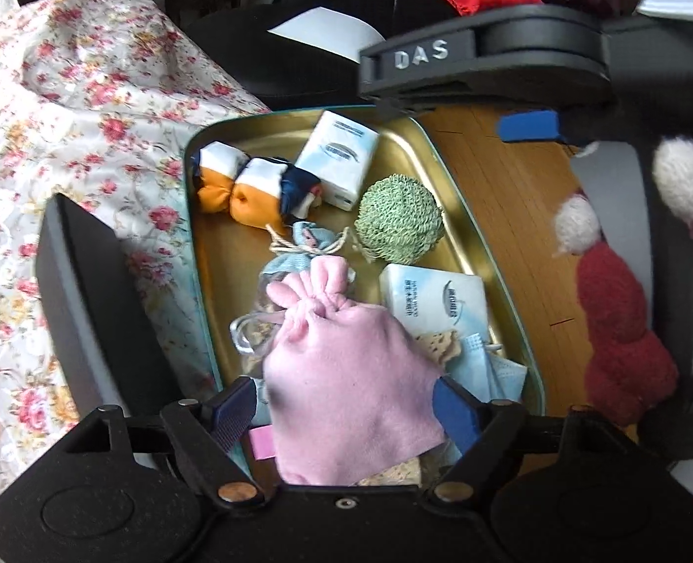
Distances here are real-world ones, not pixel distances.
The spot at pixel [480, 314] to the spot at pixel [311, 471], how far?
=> about 16.4 cm
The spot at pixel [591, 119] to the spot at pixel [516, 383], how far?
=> about 19.4 cm
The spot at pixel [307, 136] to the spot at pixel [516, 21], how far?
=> about 24.4 cm
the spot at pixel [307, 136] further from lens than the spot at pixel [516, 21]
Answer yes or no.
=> yes
